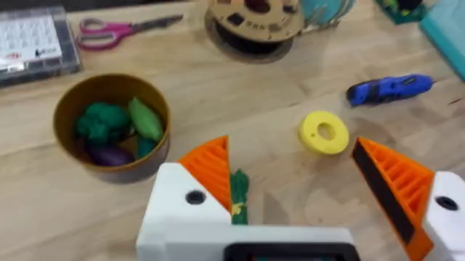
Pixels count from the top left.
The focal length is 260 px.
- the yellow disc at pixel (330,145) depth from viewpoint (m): 0.475
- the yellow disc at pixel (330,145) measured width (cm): 9.2
